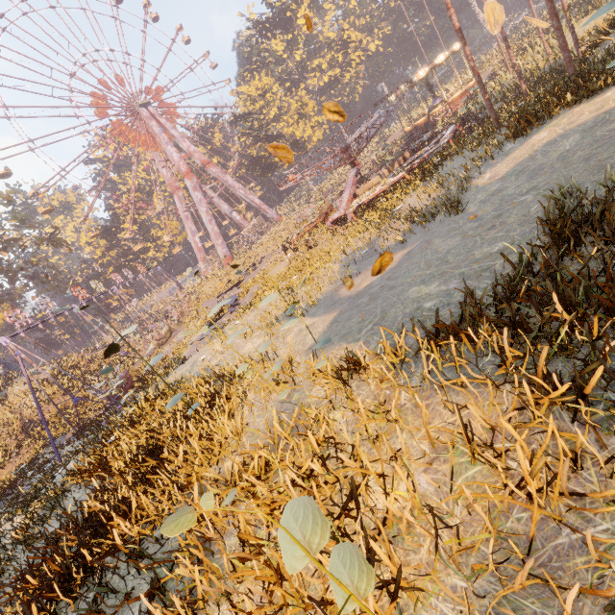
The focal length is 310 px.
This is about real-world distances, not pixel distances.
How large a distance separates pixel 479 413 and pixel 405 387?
713 millimetres

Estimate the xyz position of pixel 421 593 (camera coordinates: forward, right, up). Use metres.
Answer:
(1.77, 0.66, -1.65)

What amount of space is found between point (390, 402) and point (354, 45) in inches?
2556

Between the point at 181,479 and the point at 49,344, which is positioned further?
the point at 49,344

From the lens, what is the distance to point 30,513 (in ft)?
24.1

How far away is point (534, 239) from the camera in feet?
13.5

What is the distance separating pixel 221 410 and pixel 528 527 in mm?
4125

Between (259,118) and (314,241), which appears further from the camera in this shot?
(259,118)

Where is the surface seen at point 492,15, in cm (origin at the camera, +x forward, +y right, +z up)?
(244, 147, 232)

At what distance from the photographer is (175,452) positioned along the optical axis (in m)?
5.22

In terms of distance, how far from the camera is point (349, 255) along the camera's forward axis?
412 inches

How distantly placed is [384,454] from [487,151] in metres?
9.23

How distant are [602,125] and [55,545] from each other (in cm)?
1205

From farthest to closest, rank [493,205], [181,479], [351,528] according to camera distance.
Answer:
[493,205] > [181,479] > [351,528]

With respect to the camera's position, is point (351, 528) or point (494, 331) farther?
point (494, 331)

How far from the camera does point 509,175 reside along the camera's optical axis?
6949 millimetres

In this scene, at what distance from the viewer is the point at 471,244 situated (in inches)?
208

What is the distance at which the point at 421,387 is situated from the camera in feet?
10.4

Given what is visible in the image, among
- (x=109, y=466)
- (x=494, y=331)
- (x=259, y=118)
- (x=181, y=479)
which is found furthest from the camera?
(x=259, y=118)

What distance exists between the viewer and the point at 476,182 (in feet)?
26.7

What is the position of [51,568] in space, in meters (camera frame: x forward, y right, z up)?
(4.41, -3.67, -3.74)

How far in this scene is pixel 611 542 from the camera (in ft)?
4.70

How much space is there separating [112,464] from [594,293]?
803 centimetres
